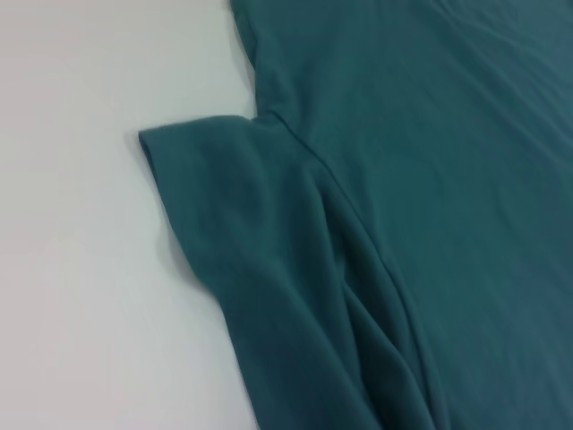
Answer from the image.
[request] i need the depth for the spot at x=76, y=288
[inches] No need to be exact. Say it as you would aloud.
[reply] Eight inches
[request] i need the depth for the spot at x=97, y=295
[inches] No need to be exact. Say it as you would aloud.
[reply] Eight inches
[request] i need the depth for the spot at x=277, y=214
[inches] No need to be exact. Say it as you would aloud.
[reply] Eleven inches
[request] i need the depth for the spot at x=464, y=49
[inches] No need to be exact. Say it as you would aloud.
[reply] Nineteen inches
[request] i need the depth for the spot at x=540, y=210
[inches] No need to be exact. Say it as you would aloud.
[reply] Fifteen inches
